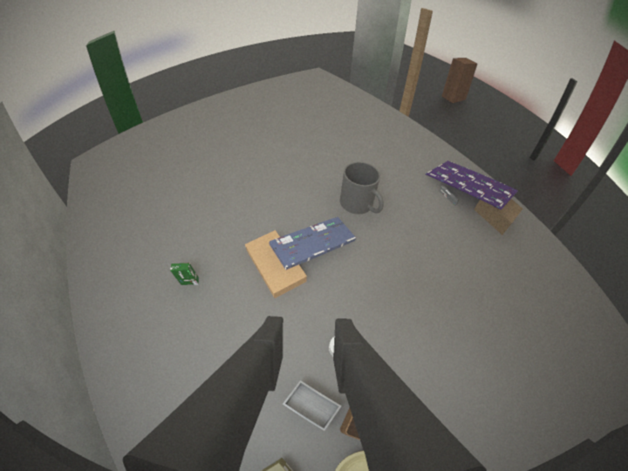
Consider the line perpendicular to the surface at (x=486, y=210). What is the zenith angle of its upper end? Approximately 90°.
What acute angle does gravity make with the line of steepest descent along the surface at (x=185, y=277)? Approximately 0°.
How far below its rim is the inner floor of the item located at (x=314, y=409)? Approximately 3.8 cm.
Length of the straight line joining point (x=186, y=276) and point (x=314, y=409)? Approximately 32.1 cm.
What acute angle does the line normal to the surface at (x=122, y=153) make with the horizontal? Approximately 90°.
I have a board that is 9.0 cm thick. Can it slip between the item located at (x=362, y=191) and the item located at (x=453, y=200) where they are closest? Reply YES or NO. YES.
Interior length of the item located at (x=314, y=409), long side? Approximately 6.7 cm.
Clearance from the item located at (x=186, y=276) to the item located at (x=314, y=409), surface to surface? Approximately 26.5 cm.
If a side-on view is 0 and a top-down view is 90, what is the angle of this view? Approximately 53°.
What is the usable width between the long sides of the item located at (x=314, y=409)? Approximately 4.0 cm.
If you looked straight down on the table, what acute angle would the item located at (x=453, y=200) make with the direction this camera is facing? Approximately 32°.
